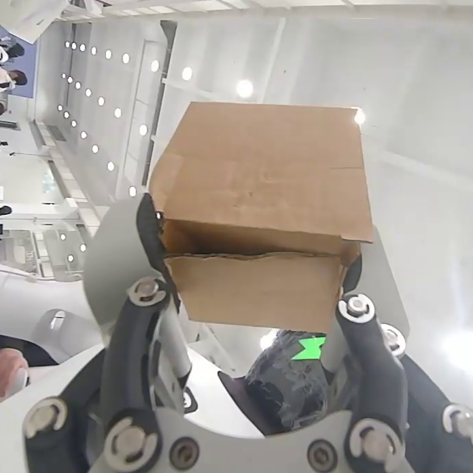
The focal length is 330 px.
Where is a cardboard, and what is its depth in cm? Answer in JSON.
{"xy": [259, 192], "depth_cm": 11.5}
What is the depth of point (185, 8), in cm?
727.5
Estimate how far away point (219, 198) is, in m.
0.11
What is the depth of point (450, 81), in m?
5.11
